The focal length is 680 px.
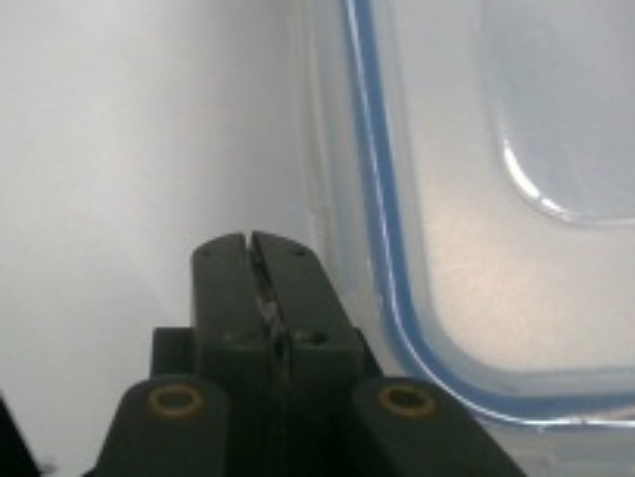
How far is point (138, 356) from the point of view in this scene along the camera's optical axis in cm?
15.0

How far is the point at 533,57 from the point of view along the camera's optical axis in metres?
0.186

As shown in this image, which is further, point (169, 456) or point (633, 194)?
point (633, 194)

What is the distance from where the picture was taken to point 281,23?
0.599ft

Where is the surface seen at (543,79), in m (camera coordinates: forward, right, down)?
(0.184, 0.055, -0.040)

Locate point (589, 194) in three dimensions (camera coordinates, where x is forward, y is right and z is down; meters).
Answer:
(0.175, 0.063, -0.010)

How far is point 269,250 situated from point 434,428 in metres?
0.050

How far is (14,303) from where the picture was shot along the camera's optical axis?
0.496ft

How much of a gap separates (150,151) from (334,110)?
47 mm

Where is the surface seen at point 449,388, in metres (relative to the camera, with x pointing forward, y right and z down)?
(0.148, 0.027, 0.031)

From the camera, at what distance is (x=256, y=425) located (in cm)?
7.9

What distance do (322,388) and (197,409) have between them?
16mm

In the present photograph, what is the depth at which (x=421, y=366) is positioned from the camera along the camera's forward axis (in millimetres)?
151

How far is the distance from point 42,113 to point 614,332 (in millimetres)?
147

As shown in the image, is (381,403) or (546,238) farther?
(546,238)

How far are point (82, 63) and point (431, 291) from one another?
10.6cm

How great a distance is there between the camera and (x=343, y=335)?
84 millimetres

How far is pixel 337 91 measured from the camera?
6.94 inches

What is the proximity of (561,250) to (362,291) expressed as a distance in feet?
0.156

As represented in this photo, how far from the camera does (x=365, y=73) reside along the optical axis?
178mm

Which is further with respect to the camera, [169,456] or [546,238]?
[546,238]
